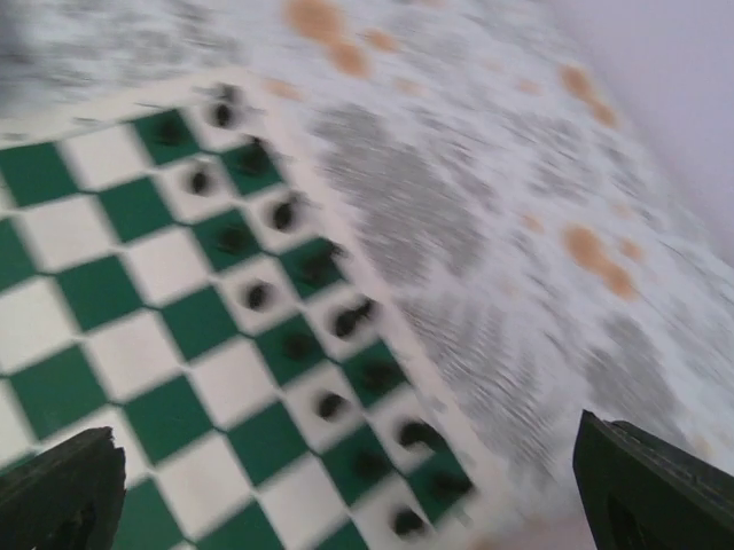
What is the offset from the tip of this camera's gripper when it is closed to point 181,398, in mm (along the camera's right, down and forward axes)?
(-94, 29, 153)

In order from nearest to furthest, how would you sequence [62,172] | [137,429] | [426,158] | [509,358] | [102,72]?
1. [137,429]
2. [62,172]
3. [102,72]
4. [509,358]
5. [426,158]

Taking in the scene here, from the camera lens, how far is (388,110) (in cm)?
37.3

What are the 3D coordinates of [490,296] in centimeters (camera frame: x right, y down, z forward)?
(8.7, 1.5, 35.2)

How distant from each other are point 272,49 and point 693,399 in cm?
42.2

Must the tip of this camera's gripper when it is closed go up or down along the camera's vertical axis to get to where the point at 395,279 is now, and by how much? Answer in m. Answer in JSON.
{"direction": "up", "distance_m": 0.032}

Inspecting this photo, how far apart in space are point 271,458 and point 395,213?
17.9 centimetres

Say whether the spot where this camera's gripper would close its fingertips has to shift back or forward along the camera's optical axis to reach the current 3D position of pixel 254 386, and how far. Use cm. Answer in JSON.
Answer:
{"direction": "forward", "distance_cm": 17.0}

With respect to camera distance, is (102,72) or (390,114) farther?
(390,114)

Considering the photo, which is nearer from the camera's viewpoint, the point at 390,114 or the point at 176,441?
the point at 176,441

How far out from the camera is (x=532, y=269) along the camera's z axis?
37.6 centimetres

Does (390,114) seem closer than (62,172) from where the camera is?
No

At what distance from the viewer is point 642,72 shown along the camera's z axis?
47.1 centimetres

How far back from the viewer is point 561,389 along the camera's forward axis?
13.75 inches

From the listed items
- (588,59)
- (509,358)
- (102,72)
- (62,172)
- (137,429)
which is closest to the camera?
(137,429)

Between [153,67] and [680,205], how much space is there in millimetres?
476

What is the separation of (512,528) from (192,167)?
0.292 metres

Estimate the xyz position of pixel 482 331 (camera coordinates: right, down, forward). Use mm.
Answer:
(78, 39, 339)

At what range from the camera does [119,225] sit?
0.871 feet

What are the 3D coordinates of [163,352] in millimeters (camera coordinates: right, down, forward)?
(-107, 40, 252)

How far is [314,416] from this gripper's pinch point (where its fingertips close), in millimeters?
185

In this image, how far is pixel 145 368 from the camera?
0.246 m

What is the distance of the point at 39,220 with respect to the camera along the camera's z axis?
0.249m

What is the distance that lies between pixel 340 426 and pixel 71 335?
0.148 m

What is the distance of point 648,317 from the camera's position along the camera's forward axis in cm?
40.9

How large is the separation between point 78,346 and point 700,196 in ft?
1.752

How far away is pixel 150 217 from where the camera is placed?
10.77 inches
